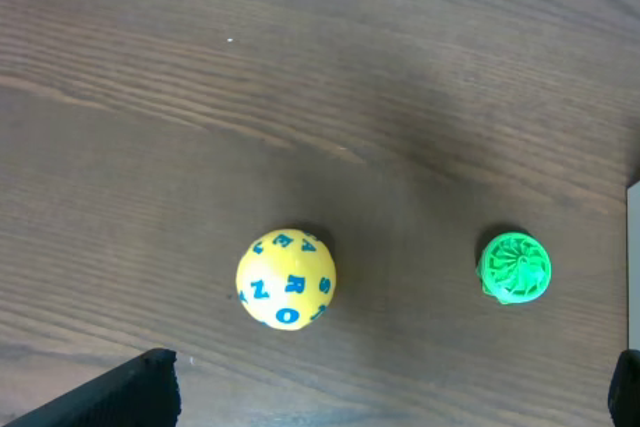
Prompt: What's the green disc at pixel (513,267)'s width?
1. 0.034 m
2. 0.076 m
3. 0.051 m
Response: 3

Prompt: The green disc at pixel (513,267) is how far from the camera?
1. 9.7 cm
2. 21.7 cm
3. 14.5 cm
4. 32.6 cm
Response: 4

